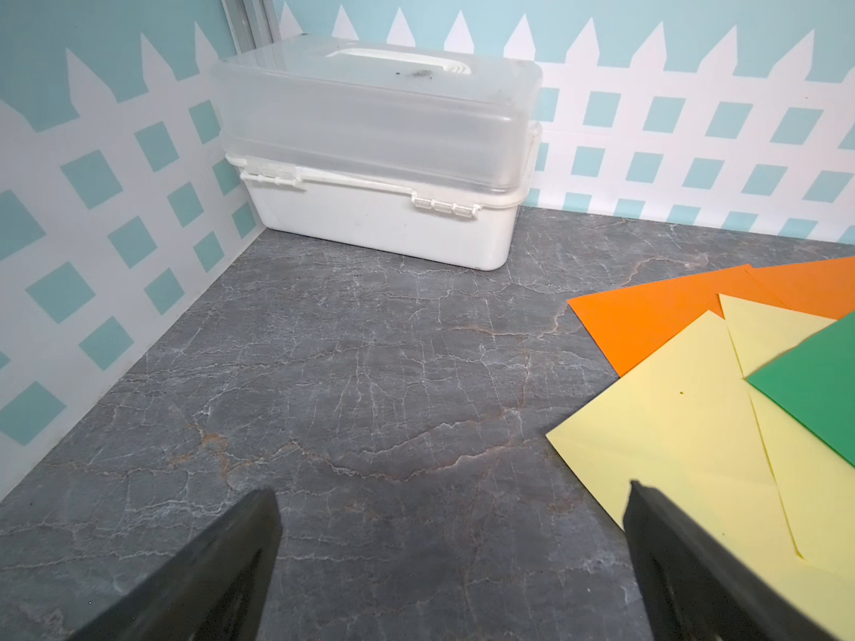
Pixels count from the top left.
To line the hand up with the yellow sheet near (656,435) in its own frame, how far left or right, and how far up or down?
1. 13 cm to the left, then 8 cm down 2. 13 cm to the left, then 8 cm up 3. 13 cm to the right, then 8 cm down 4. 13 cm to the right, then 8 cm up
3

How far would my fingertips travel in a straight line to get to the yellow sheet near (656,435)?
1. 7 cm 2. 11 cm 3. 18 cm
3

